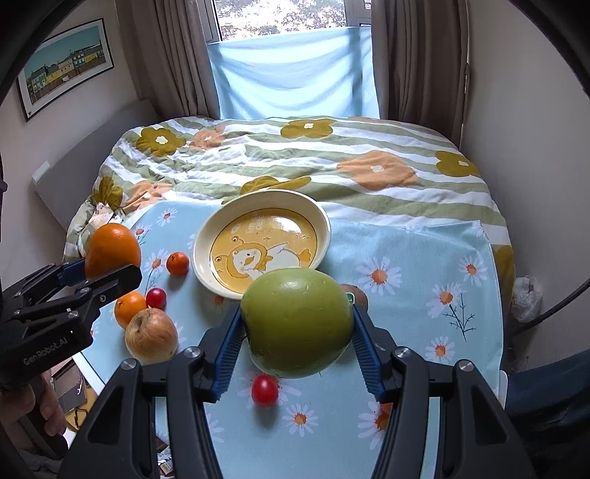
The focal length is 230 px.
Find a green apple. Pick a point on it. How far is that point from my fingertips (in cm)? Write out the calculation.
Where the fingertips would meet: pixel (297, 314), depth ≈ 12.9 cm
Green apple: pixel (295, 311), depth ≈ 9.2 cm
Ahead = object depth - fingertip depth = 9.2 - 12.9 = -3.7 cm
Right of the fingertips ≈ -0.1 cm
Down from the fingertips ≈ -1.1 cm
Total distance = sqrt(ahead^2 + right^2 + down^2) = sqrt((-3.7)^2 + (-0.1)^2 + (-1.1)^2) = 3.9 cm
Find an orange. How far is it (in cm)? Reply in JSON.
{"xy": [132, 303], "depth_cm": 25.3}
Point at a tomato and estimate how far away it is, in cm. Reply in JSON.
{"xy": [265, 388], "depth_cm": 19.3}
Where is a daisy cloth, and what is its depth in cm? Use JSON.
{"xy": [429, 282], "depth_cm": 26.6}
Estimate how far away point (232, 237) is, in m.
0.353
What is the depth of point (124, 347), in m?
0.252
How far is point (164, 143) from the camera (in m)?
1.043
